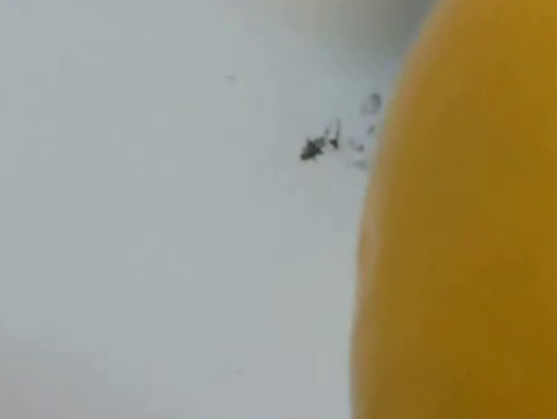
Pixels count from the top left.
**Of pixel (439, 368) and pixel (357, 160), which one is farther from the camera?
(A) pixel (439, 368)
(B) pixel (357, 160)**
B

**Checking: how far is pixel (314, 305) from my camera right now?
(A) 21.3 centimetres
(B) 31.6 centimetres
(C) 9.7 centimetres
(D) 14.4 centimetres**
A

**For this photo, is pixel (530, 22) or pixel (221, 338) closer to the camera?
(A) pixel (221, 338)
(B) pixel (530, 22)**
B

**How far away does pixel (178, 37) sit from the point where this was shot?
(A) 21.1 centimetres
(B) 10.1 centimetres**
A

